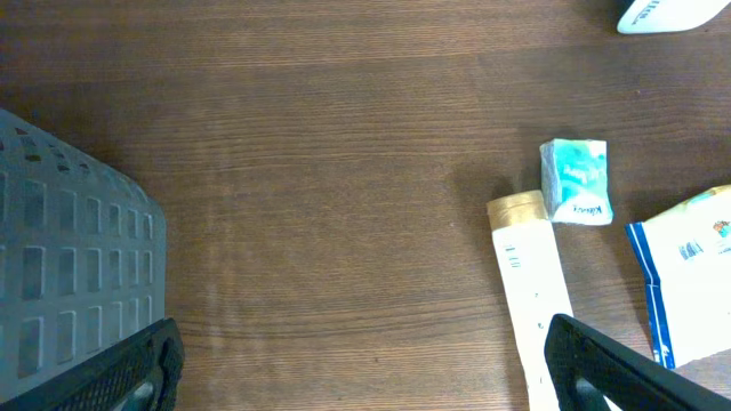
depth at the grey crate at 67,263: 0.207 m
dist the grey crate at 67,263 to the bag at 691,284: 0.468 m
the point at 173,372 or the point at 281,232 farther away: The point at 281,232
lens-to-bag at 691,284 distance: 0.321 m
the point at 376,322 distance from lens: 0.341 m
the point at 505,128 depth estimate: 0.366 m
the point at 426,123 observed depth: 0.370 m
the point at 682,218 depth estimate: 0.320 m
